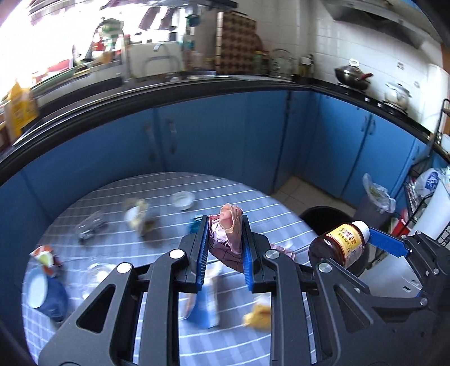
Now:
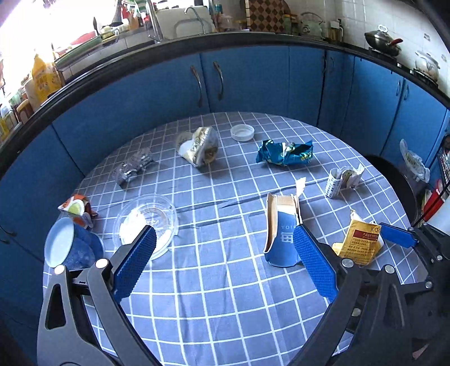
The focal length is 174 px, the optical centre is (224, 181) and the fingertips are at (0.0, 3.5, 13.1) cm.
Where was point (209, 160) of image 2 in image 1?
[149, 229]
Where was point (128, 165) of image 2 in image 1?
[83, 227]
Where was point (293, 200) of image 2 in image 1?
[210, 279]
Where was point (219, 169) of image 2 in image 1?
[156, 239]
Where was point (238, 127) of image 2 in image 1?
[180, 194]
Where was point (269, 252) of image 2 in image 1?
[190, 317]
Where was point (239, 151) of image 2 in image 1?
[177, 220]
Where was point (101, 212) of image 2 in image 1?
[65, 263]
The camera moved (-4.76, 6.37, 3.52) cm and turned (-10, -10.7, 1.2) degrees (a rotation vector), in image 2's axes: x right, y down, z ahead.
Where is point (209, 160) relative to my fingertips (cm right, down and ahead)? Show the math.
Match in image 1: (149, 229)
Lens distortion: too large to triangulate
Depth ≈ 25.0 cm
Right of the camera = (x - centre x) × depth / focal length = (209 - 224) × 25.0 / 174 = -2.2 cm
Down from the camera = (y - centre y) × depth / focal length = (160 - 181) × 25.0 / 174 = -3.0 cm
From the fingertips = (right, down, depth) - fingertips = (-2.2, -3.0, 25.0) - (0.0, 3.5, 13.1) = (-2.2, -6.5, 11.9) cm
Is that point where the fingertips would close? no
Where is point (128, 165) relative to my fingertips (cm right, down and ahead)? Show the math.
Match in image 1: (83, 227)
Lens distortion: too large to triangulate
Depth ≈ 23.6 cm
Right of the camera ≈ -14.7 cm
Down from the camera ≈ -2.4 cm
From the fingertips = (right, down, depth) - fingertips = (-14.7, -2.4, 23.6) - (0.0, 3.5, 13.1) = (-14.7, -5.9, 10.5) cm
Is that point where the fingertips would close? no
